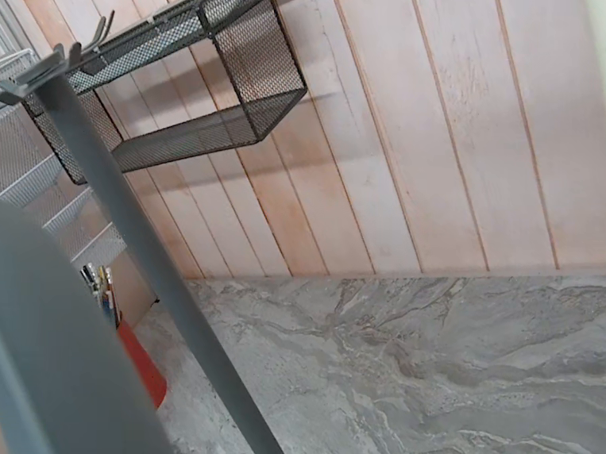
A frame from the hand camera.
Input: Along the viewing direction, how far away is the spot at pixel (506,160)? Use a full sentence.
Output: The camera is separated from the spot at pixel (506,160) by 59.7cm.
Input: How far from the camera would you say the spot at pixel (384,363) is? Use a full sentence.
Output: The range from the camera to the spot at pixel (384,363) is 59.4cm.
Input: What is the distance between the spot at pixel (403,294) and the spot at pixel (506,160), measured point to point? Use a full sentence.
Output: The 3D distance between the spot at pixel (403,294) and the spot at pixel (506,160) comes to 18.4cm.
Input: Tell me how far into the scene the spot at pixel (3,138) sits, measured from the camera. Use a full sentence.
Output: The camera is separated from the spot at pixel (3,138) by 67.2cm.
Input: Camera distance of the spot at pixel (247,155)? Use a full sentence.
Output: Along the camera's viewing axis, the spot at pixel (247,155) is 76.3cm out.
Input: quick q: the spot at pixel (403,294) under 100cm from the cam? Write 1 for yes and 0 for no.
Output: 1
